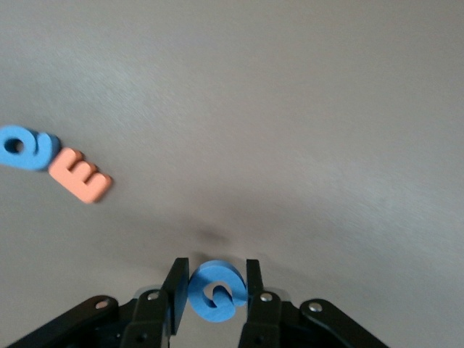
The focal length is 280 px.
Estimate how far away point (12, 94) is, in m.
0.17
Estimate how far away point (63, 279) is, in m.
0.18
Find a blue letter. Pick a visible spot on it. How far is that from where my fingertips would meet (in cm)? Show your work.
Where the fingertips would meet: pixel (216, 283), depth ≈ 16.4 cm
Blue letter: pixel (217, 293), depth ≈ 15.3 cm
Forward = object depth − fingertip depth = 15.3 − 16.4 = -1.1 cm
Right of the fingertips ≈ 0.1 cm
Down from the fingertips ≈ 0.1 cm
Total distance = √(forward² + right² + down²) = √((-1.1)² + 0.1² + 0.1²) = 1.1 cm
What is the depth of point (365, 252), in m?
0.19
